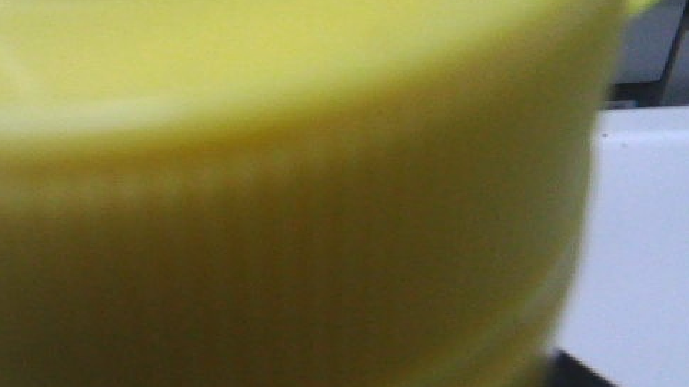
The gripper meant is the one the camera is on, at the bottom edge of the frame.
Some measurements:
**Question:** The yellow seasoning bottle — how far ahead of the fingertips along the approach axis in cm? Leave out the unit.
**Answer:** 6.7

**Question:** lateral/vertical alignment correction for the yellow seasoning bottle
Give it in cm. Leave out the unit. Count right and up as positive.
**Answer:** (-1.7, 1.6)

